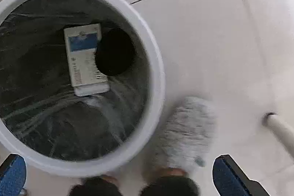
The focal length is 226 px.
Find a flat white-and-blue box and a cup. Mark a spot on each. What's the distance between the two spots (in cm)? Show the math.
Flat white-and-blue box: pixel (84, 62), depth ≈ 41.3 cm
Cup: pixel (114, 51), depth ≈ 38.3 cm
Gap in the image plane ≈ 5.9 cm
Depth gap = 41.3 - 38.3 = 3.0 cm
Straight-line distance = sqrt(gap in the image plane^2 + depth gap^2) = sqrt(5.9^2 + 3.0^2) = 6.6 cm
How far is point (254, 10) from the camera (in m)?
0.412
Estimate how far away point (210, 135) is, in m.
0.484
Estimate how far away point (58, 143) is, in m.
0.310
